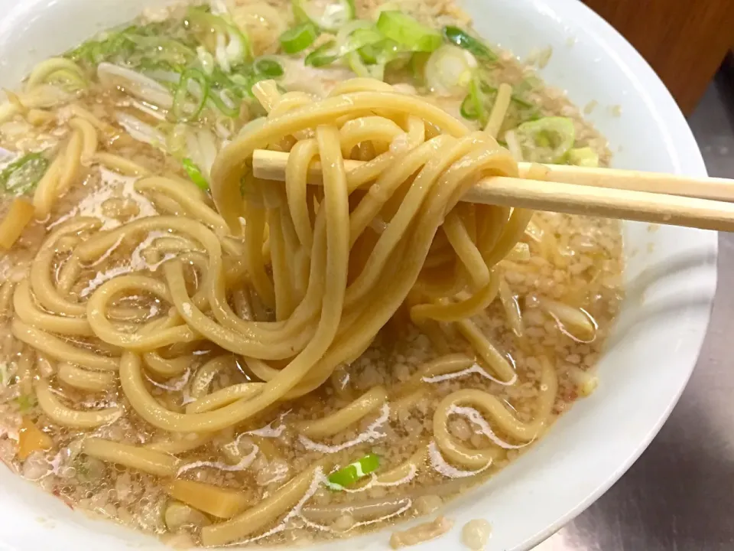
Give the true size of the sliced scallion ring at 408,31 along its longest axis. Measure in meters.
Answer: 0.022 metres.
